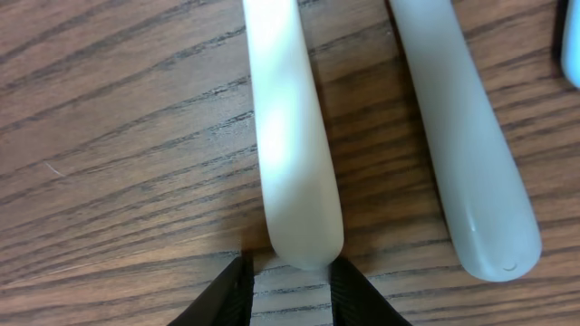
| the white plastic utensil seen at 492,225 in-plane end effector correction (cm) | right 5.7, up 2.1 |
